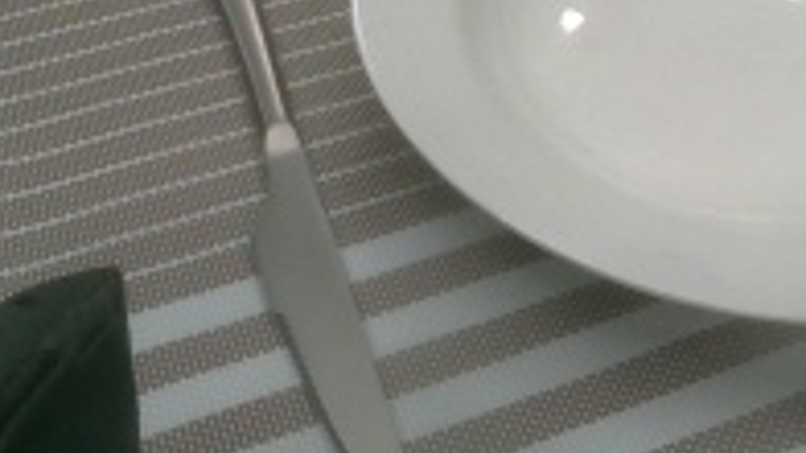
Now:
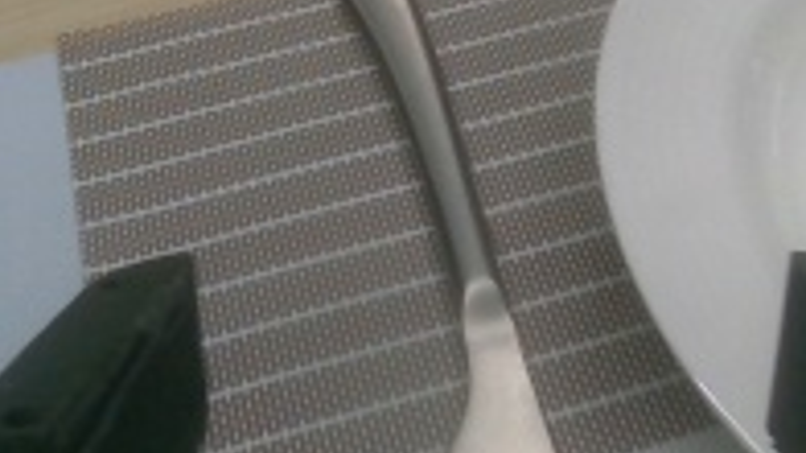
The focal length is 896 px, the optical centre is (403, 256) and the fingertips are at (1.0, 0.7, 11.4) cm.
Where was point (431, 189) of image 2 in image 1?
[245, 69]
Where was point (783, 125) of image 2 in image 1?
[503, 14]
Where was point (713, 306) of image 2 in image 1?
[454, 134]
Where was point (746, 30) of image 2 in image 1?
out of view
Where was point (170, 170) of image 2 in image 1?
[43, 69]
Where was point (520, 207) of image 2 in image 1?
[315, 81]
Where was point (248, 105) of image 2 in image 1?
[106, 22]
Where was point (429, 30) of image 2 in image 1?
out of view
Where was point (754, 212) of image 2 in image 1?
[478, 69]
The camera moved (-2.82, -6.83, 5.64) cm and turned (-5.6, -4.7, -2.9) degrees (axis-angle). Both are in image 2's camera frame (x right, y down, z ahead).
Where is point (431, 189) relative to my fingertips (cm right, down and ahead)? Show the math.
In image 1: (245, 69)
Lens distortion: small
Without the rotation = (245, 69) rotated by (5.6, 4.7, 2.9) degrees = (329, -28)
Parallax in y = -28 − 189 = -217 px
Pixels from centre = -28 − 256 = -284 px
Depth = (focal length × move down − pixels from centre × move ahead) / parallax = (896 × (-6.83) − (-284) × 5.64) / (-217) = (-6119.68 − (-1601.76)) / (-217) = -4517.92 / (-217) = 20.8 cm
Right of the camera = (x − centre x) × depth / focal length = (431 − 403) × 20.8 / 896 = 0.7 cm
Down from the camera = (y − centre y) × depth / focal length = (189 − 256) × 20.8 / 896 = -1.6 cm
Offset = (right, down, depth) − fingertips = (0.7, -1.6, 20.8) − (1.0, 0.7, 11.4) = (-0.3, -2.3, 9.4) cm
Would closing now pinch that exact spot? no
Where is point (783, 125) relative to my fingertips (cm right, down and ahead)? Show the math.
In image 1: (503, 14)
Lens distortion: small
Without the rotation = (503, 14) rotated by (5.6, 4.7, 2.9) degrees = (598, -79)
Parallax in y = -79 − 125 = -204 px
Pixels from centre = -79 − 256 = -335 px
Depth = (focal length × move down − pixels from centre × move ahead) / parallax = (896 × (-6.83) − (-335) × 5.64) / (-204) = (-6119.68 − (-1889.4)) / (-204) = -4230.28 / (-204) = 20.7 cm
Right of the camera = (x − centre x) × depth / focal length = (783 − 403) × 20.7 / 896 = 8.8 cm
Down from the camera = (y − centre y) × depth / focal length = (125 − 256) × 20.7 / 896 = -3.0 cm
Offset = (right, down, depth) − fingertips = (8.8, -3.0, 20.7) − (1.0, 0.7, 11.4) = (7.8, -3.7, 9.3) cm
Would closing now pinch that exact spot? no
